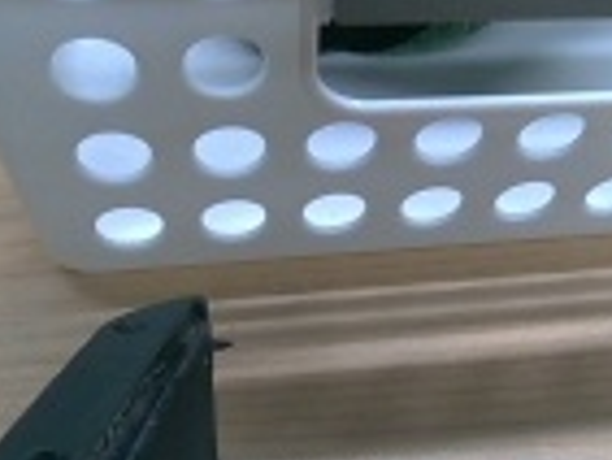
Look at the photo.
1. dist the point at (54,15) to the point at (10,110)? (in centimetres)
1.7 cm.
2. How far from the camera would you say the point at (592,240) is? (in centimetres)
15.5 cm.
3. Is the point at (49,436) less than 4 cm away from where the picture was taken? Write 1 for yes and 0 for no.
0
